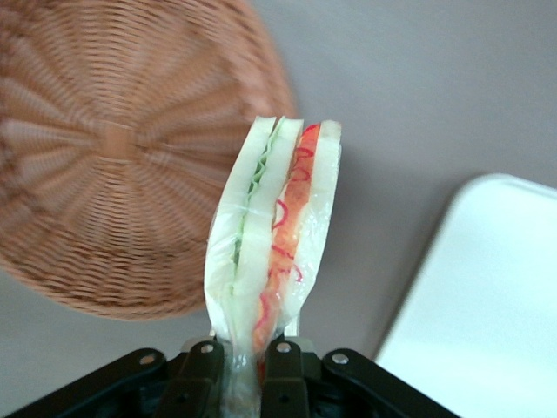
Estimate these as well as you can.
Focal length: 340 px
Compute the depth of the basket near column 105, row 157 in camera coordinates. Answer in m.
0.287
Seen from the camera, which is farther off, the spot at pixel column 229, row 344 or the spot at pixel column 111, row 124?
spot at pixel column 111, row 124
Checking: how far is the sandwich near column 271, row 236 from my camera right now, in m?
0.139
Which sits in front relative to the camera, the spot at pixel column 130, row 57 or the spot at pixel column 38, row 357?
spot at pixel column 130, row 57
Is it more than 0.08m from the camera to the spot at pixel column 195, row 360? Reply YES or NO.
YES
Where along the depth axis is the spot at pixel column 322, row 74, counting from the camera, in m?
0.262
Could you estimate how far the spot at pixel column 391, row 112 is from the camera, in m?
0.267
